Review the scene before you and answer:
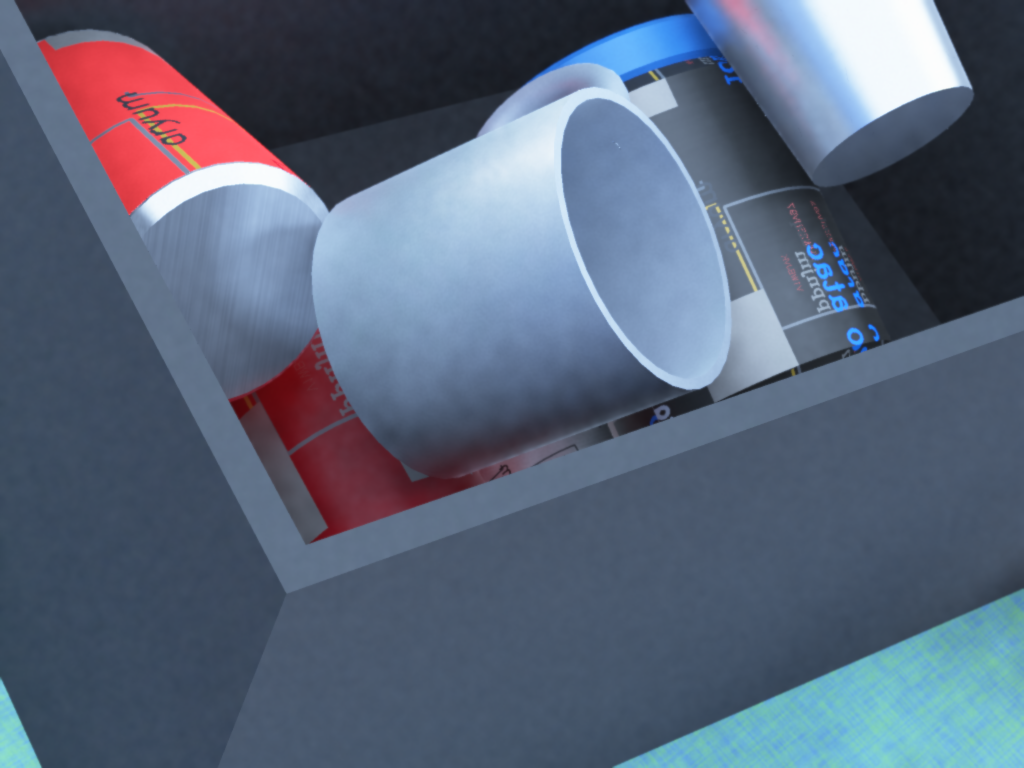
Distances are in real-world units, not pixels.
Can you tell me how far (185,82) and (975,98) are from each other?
0.287 metres

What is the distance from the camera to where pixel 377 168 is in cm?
77.5

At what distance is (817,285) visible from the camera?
2.054 ft

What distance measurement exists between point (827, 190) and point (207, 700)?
42.5cm

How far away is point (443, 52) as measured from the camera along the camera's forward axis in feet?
2.527

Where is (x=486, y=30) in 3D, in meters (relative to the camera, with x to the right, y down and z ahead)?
(-0.009, -0.126, 0.772)

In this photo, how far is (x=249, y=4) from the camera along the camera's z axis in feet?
2.268

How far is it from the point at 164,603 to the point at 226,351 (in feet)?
0.410

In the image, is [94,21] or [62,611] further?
[94,21]

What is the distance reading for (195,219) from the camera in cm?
57.0

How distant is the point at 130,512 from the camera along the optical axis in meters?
0.488

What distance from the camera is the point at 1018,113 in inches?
29.29

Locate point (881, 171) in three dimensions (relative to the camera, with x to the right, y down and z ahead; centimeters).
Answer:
(13.8, -8.0, 81.3)

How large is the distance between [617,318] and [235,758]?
7.55 inches

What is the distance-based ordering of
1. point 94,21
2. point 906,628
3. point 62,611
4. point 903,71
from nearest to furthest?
point 62,611 < point 903,71 < point 94,21 < point 906,628

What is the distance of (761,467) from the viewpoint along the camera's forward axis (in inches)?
19.72

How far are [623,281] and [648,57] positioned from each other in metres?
0.069

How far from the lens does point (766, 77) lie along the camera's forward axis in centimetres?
61.3

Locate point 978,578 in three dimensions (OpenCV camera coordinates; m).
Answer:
(0.152, 0.063, 0.706)

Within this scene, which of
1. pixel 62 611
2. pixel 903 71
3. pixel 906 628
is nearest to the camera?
pixel 62 611

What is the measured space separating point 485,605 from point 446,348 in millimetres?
95

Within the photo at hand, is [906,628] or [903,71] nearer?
[903,71]

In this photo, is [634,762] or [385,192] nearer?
[385,192]
